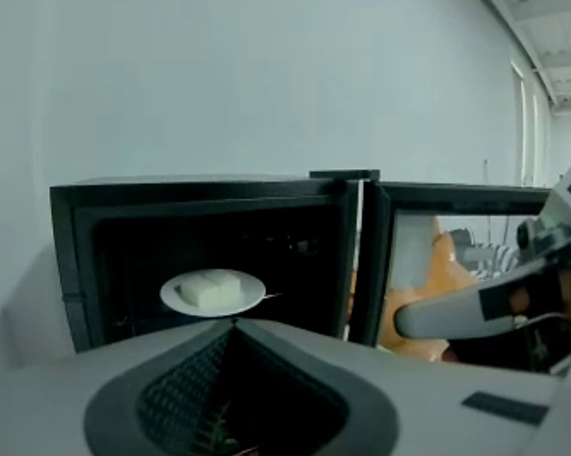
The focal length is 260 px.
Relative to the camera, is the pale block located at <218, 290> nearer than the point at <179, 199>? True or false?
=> false
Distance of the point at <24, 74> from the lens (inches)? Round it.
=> approximately 14 inches
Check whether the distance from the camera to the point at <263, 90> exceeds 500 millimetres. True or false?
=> true
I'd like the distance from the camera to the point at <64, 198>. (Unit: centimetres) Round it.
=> approximately 18 centimetres
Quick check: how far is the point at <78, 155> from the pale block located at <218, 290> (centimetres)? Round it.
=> approximately 52 centimetres
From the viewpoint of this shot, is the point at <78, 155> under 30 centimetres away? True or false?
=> false
